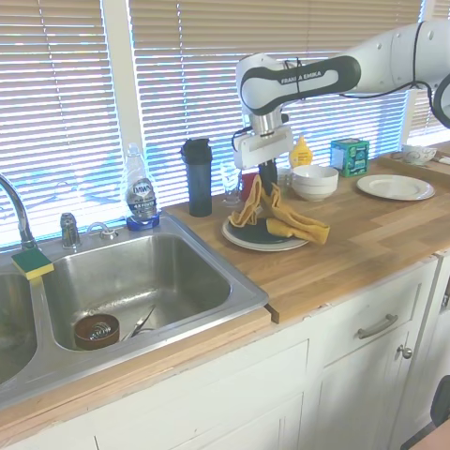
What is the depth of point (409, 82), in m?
0.654
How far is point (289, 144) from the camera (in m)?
1.005
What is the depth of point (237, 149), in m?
0.911
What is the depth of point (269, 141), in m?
0.959
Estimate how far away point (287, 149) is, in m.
1.003
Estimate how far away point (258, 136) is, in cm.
92.9
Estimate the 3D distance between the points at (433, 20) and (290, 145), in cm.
44.4
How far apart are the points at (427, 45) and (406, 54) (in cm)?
3.2
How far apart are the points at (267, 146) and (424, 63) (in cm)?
40.7
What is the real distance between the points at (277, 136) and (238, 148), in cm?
13.5
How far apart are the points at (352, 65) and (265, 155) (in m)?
0.332
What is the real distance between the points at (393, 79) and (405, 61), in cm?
3.7
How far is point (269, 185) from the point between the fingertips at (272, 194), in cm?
3.6
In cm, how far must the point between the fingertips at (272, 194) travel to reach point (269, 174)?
6.2
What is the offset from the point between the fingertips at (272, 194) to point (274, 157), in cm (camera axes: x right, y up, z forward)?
-0.1, 9.3, -4.2
